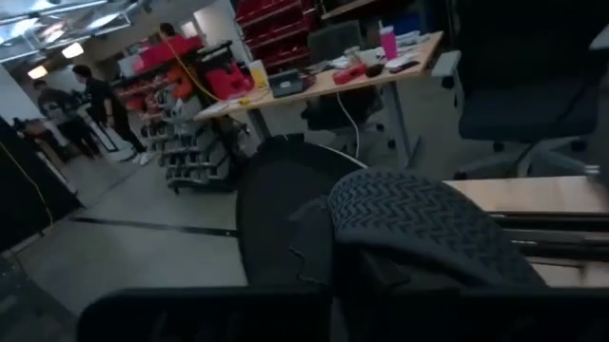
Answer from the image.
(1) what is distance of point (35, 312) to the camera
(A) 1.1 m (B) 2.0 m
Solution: B
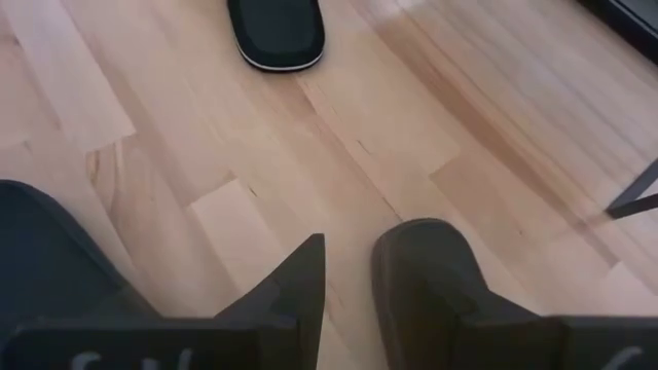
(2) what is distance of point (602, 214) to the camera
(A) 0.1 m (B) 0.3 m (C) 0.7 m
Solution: B
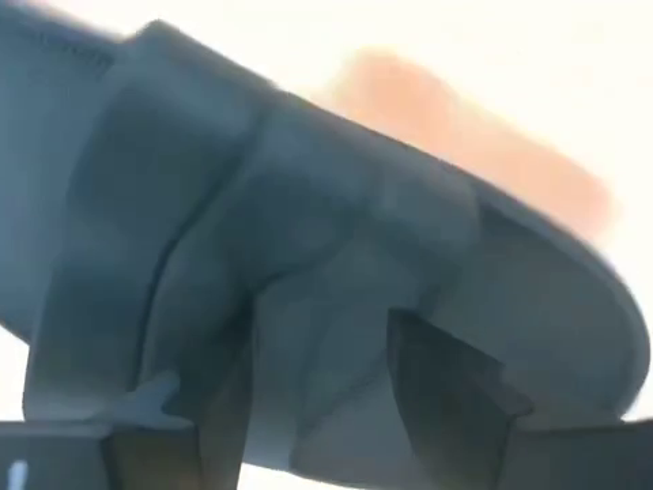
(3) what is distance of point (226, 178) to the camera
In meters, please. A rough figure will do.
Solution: 0.1 m.
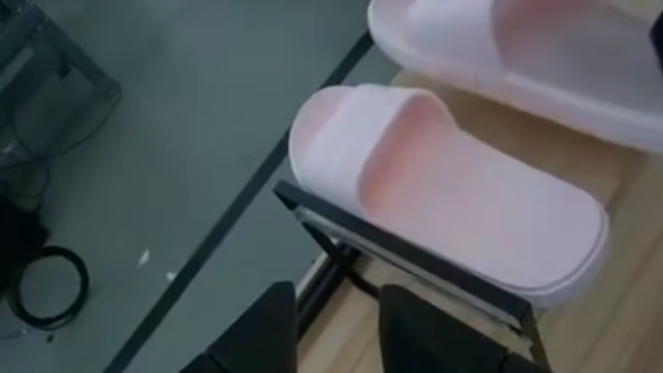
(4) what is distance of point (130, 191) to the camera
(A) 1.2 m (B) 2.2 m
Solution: B
